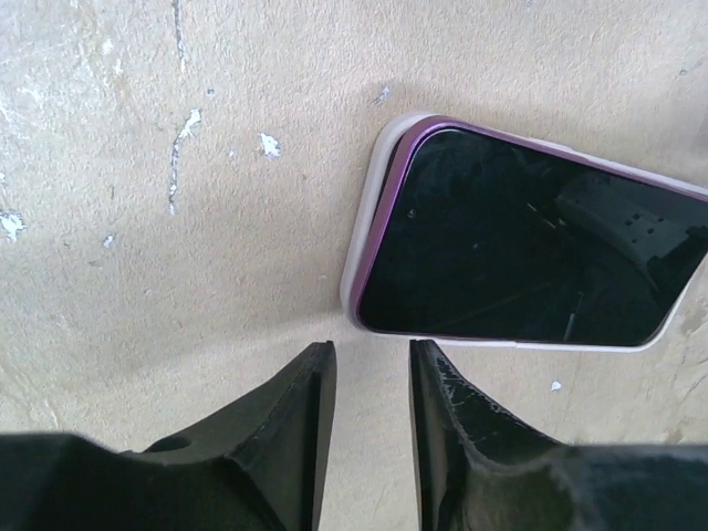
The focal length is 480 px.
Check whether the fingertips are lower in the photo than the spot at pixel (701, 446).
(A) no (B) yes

A

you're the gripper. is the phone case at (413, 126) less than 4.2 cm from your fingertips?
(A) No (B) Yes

A

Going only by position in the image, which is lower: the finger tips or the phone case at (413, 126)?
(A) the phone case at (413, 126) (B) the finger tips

B

